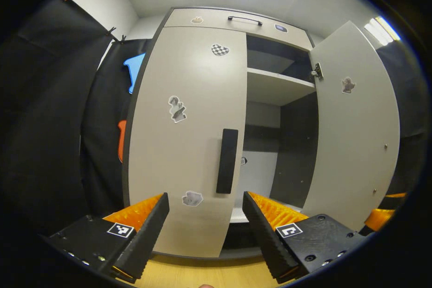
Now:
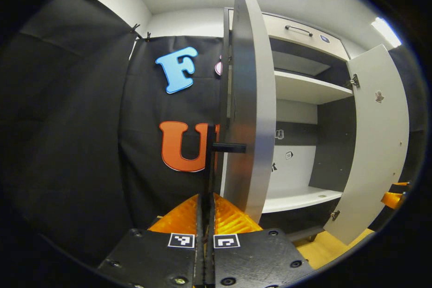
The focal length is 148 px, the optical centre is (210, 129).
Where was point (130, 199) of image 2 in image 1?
[92, 194]
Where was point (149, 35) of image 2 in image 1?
[124, 37]
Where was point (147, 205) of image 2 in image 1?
[104, 199]
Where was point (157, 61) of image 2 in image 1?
[125, 62]
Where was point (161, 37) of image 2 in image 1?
[134, 40]
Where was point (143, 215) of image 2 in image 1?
[103, 211]
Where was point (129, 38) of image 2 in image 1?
[105, 40]
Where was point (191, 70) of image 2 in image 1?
hidden
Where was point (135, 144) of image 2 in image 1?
[96, 141]
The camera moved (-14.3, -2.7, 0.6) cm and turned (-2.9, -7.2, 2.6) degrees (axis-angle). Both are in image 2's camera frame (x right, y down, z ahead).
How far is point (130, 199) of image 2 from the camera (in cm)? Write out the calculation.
Same point in image 1: (92, 194)
Lens distortion: too large to triangulate
Estimated depth ≈ 70.9 cm
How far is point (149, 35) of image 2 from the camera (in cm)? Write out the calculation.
Same point in image 1: (124, 37)
Lens distortion: too large to triangulate
Estimated depth ≈ 78.1 cm
